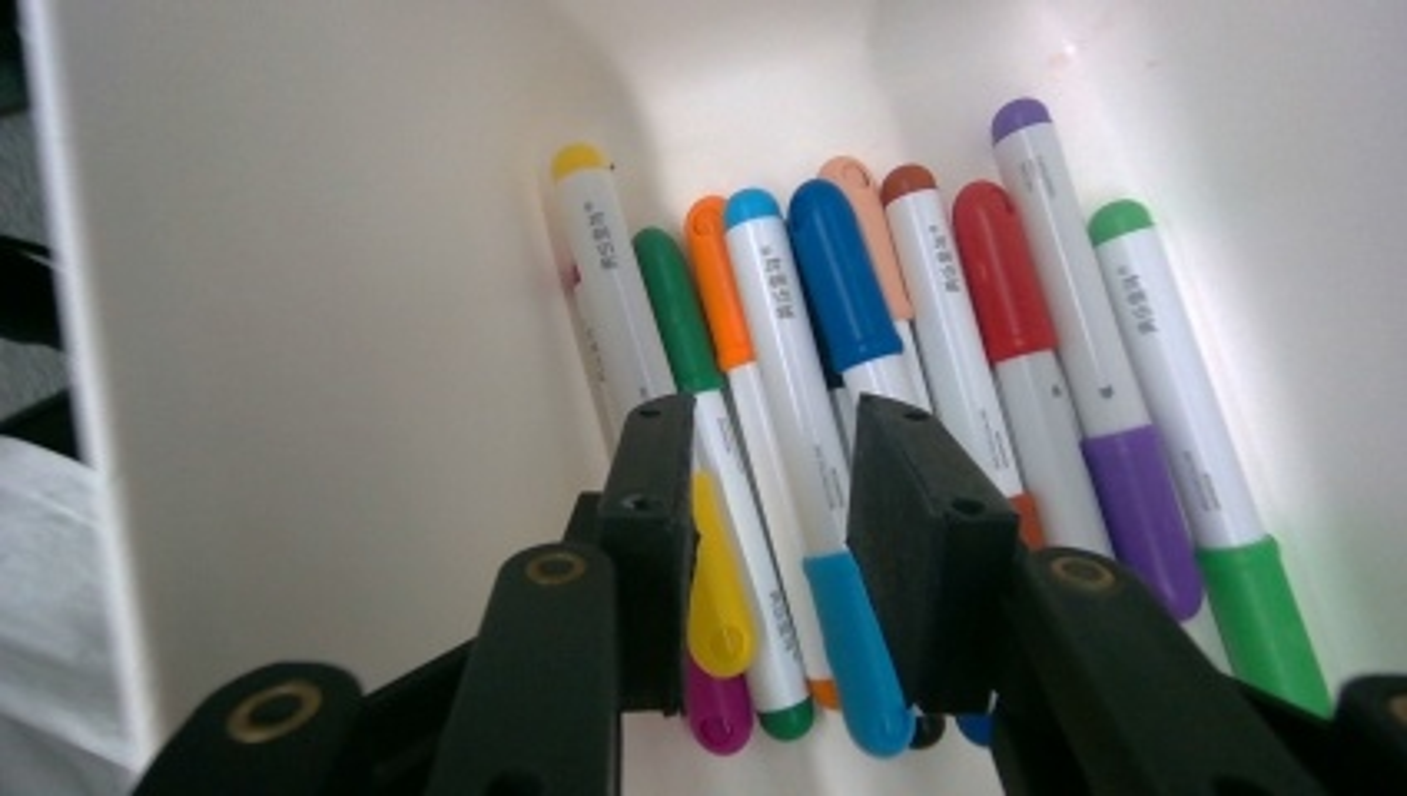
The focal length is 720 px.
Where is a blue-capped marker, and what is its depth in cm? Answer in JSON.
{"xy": [758, 247], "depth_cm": 18.1}
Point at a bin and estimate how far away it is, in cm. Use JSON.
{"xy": [310, 207], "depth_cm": 9.3}
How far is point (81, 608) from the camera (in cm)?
30.2
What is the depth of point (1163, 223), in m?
0.186
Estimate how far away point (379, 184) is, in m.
0.110
